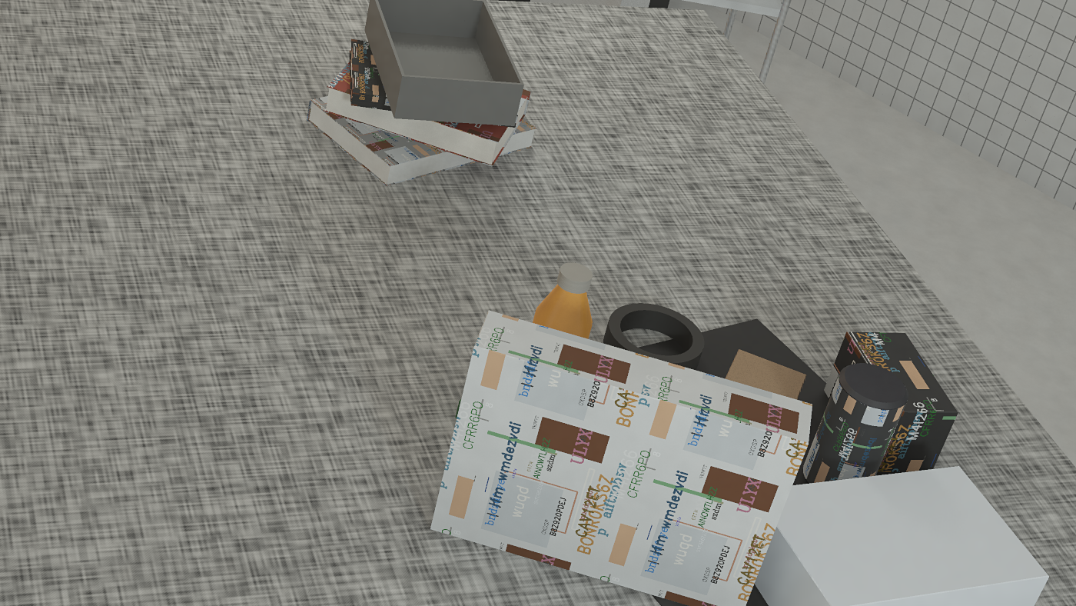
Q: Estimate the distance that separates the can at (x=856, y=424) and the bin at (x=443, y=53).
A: 0.73 m.
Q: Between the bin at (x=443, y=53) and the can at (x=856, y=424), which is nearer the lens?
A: The can.
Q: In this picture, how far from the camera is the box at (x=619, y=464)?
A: 1.44 m.
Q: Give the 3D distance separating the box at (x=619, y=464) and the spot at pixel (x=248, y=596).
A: 0.32 m.
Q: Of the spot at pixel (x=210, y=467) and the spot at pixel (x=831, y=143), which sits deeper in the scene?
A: The spot at pixel (x=831, y=143).
